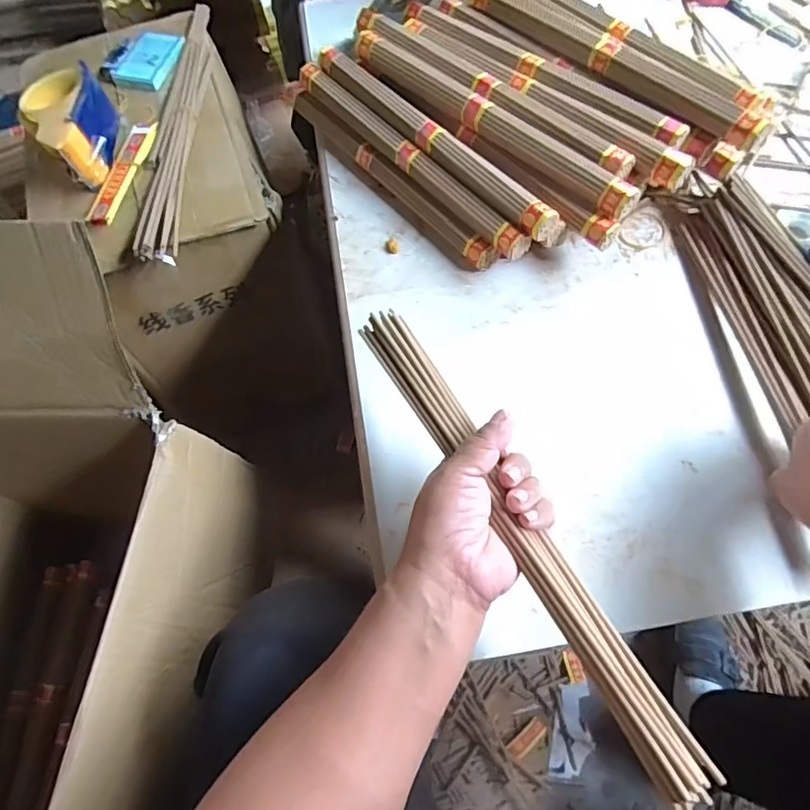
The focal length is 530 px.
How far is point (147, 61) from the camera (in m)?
0.68
